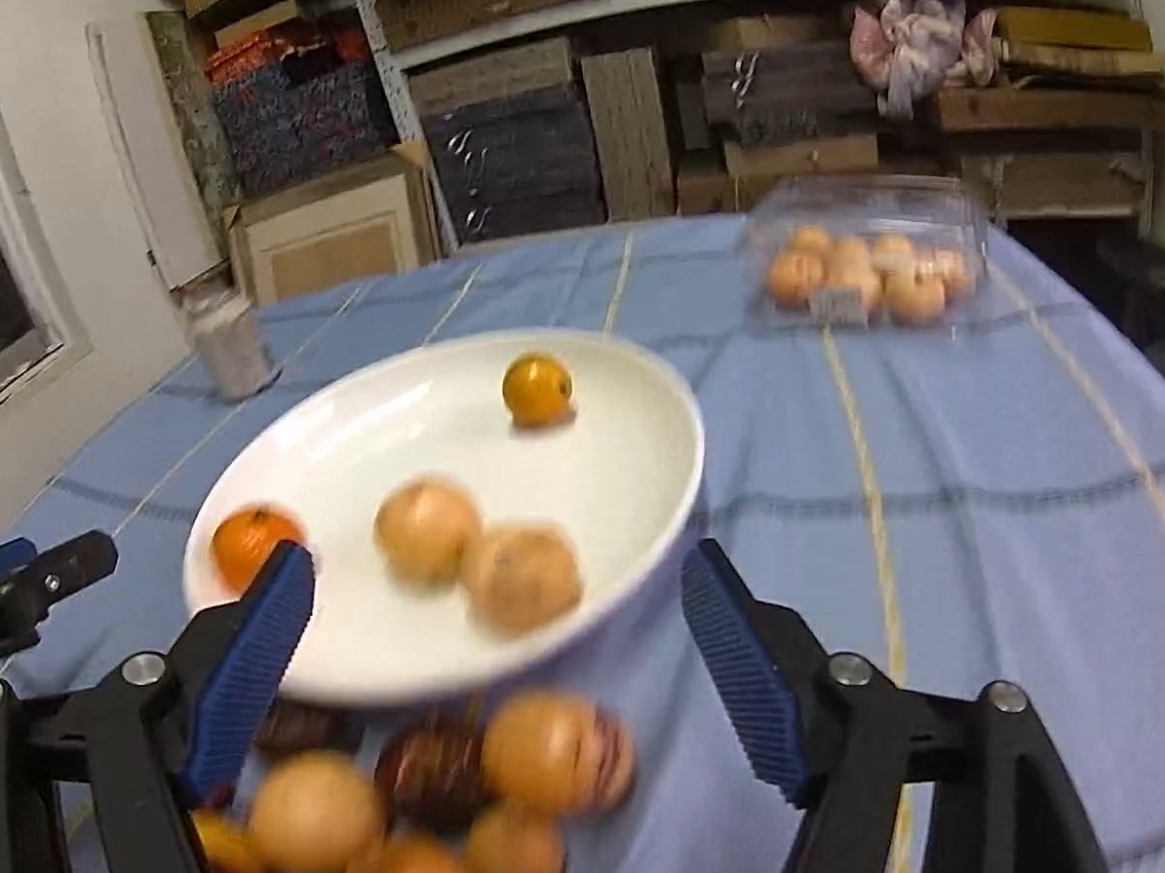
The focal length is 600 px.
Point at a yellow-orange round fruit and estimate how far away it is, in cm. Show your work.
Location: (534, 385)
Endpoints: (537, 353), (537, 427)
Size in the image = 427 - 353 = 74 px
Real size: about 4.1 cm
Depth = focal length * real size / size in the image = 600 * 4.1 / 74 = 33.2 cm
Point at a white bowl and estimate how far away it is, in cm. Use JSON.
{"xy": [615, 477], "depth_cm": 28.2}
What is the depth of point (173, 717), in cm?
6.3
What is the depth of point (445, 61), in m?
1.279
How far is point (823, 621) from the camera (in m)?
0.186
